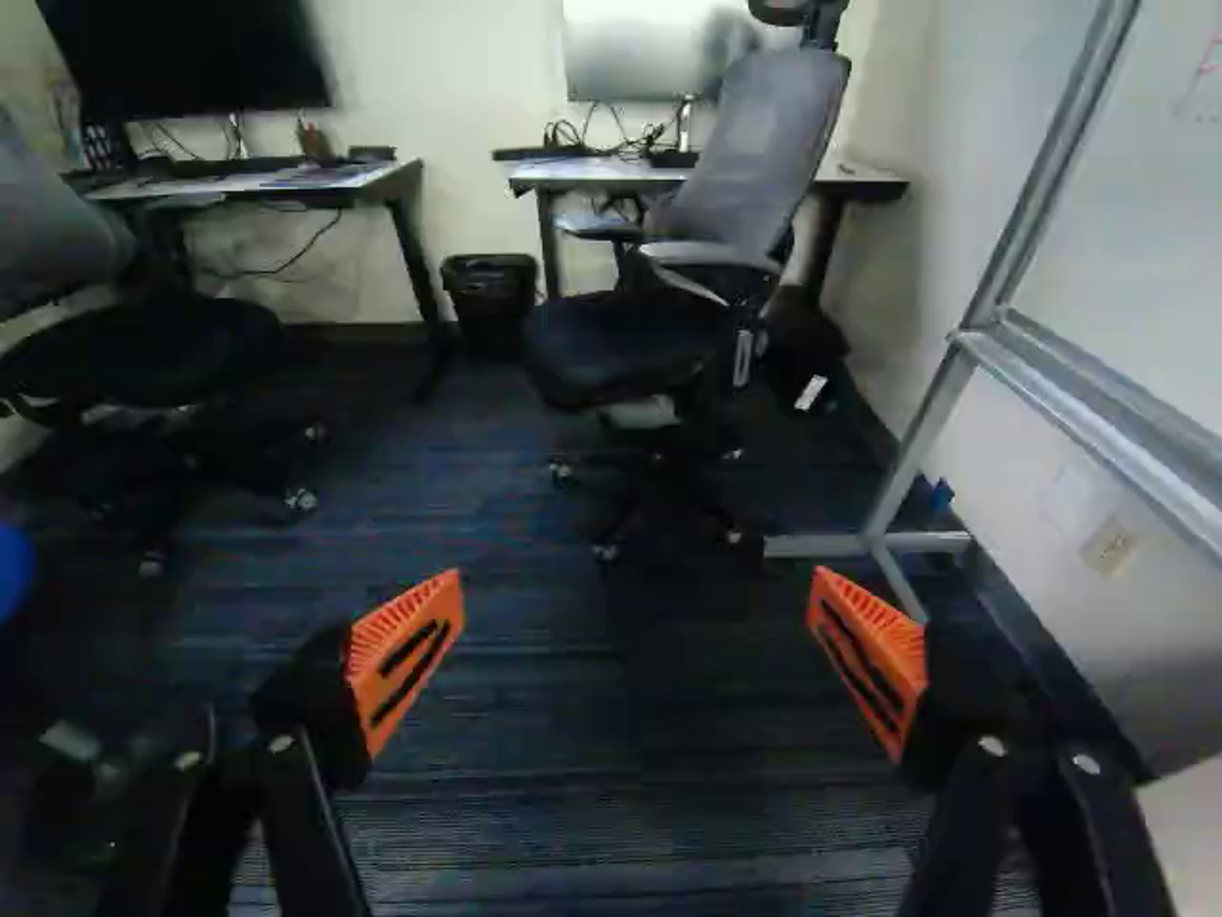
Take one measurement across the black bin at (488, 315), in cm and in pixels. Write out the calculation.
Physical size ~ 42.3 cm
Edge pixels: (488, 255), (488, 358)
Size in pixels = 358 - 255 = 103 px
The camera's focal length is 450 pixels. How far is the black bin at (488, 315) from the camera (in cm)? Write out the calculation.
Distance from the camera = focal length * physical size / size in pixels = 450 * 42.3 / 103 = 184.8 cm
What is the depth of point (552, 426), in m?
1.69
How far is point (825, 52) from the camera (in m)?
0.76
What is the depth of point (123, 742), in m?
0.87
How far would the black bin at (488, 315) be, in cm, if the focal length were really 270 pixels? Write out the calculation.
Distance from the camera = focal length * physical size / size in pixels = 270 * 42.3 / 103 = 110.9 cm
